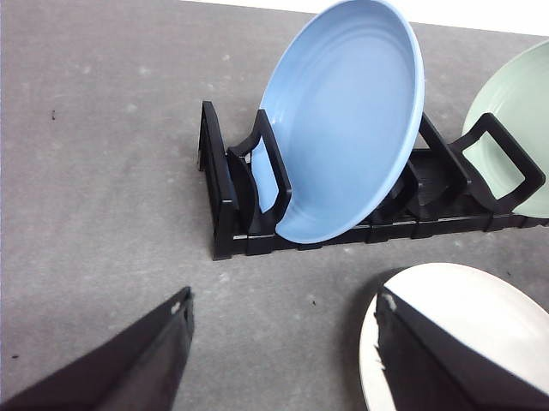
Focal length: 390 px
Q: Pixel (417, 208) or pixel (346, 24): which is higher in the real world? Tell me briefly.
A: Pixel (346, 24) is higher.
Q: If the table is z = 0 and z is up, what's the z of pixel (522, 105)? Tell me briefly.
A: Its height is 9 cm.
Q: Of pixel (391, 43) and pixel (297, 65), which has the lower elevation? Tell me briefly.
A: It's pixel (297, 65).
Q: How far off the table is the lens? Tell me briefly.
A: The camera is at 30 cm.
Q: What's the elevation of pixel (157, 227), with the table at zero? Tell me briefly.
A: It's 0 cm up.
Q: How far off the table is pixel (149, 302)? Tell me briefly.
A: Its height is 0 cm.
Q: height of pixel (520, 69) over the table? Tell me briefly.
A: Its height is 11 cm.
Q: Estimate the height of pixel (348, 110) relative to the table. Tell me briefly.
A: It's 11 cm up.
